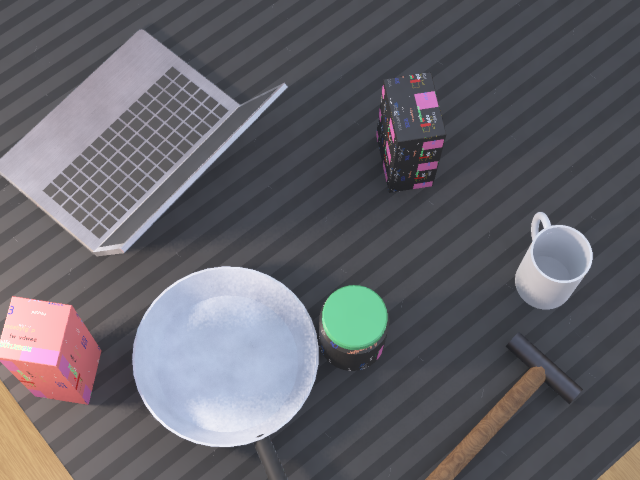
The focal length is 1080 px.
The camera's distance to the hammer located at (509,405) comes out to 5 ft.
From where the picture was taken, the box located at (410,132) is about 5 ft away.
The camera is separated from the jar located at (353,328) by 4 ft.
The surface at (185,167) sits 5 ft from the camera.
